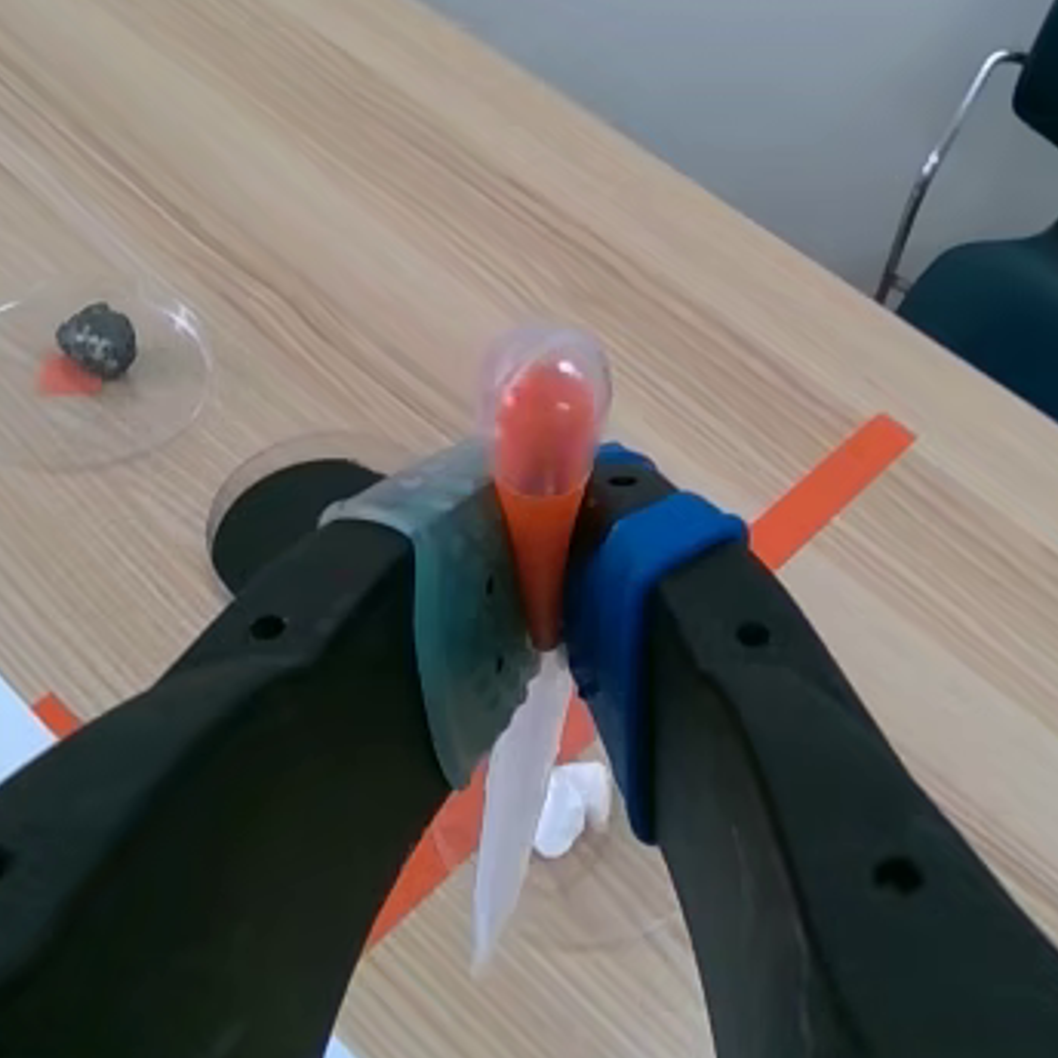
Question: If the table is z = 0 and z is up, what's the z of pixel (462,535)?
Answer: Its height is 260 mm.

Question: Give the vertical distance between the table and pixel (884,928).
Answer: Its height is 285 mm.

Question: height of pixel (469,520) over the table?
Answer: Its height is 260 mm.

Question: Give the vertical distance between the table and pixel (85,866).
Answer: Its height is 277 mm.

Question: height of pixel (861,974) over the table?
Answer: Its height is 285 mm.

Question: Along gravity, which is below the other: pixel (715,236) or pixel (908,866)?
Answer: It's pixel (715,236).

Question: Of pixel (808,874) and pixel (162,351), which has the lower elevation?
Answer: Pixel (162,351) is lower.

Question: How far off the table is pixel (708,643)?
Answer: Its height is 271 mm.

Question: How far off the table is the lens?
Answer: It's 342 mm up.

